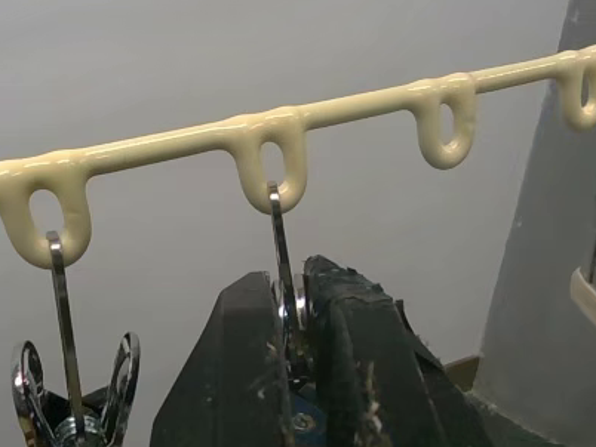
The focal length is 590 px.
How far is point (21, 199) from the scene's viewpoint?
0.370ft

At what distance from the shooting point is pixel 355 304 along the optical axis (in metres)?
0.082

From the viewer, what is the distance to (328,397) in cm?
7.9

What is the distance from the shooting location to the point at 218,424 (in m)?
0.062

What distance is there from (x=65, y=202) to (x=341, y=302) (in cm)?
6.6

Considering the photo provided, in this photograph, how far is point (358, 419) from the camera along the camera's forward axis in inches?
2.59

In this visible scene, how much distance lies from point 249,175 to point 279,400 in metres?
0.069

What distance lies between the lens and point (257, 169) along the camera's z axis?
0.126 metres

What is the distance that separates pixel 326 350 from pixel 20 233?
70 mm

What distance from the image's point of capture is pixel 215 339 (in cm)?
7.5

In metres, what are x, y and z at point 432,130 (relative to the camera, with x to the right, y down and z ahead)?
(0.034, -0.024, 0.153)

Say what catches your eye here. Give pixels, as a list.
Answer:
- clip (285, 284)

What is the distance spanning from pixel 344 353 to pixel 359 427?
0.037 feet

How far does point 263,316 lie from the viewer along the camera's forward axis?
0.257 feet

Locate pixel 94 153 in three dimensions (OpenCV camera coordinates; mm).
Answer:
(-42, -15, 117)
